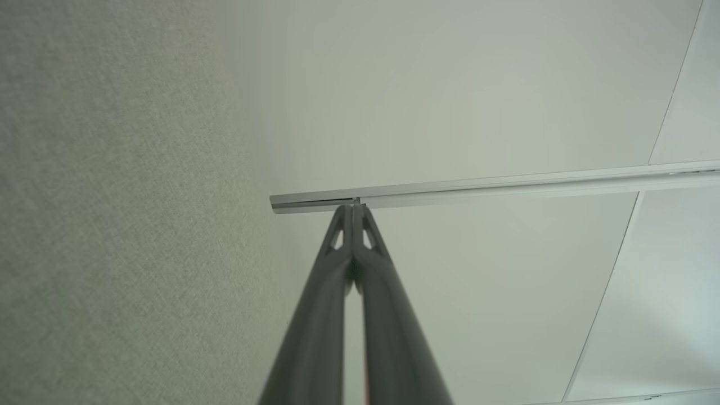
The distance between the lens and point <594, 92> is 0.631 m.
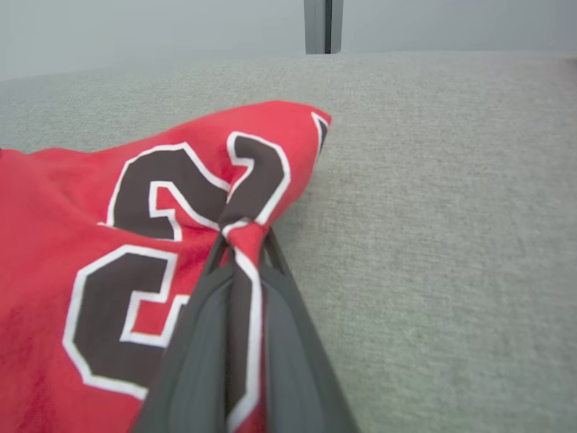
The distance between the lens and point <561, 363> is 0.102 m.
